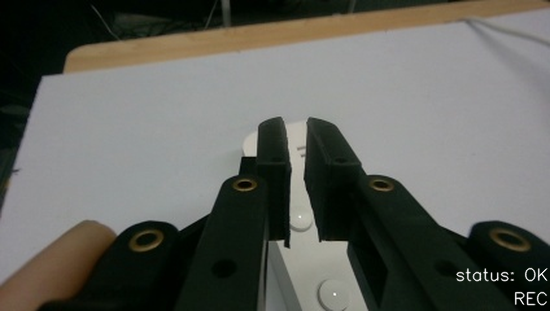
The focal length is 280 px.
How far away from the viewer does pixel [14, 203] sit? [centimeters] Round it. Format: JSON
{"result_cm": 20}

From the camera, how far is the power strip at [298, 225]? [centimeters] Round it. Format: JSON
{"result_cm": 15}

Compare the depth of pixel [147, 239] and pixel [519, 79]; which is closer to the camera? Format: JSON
{"result": "pixel [147, 239]"}

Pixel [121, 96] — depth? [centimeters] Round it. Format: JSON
{"result_cm": 28}

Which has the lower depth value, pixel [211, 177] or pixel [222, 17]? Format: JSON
{"result": "pixel [211, 177]"}

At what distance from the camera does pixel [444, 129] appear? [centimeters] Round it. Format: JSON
{"result_cm": 26}

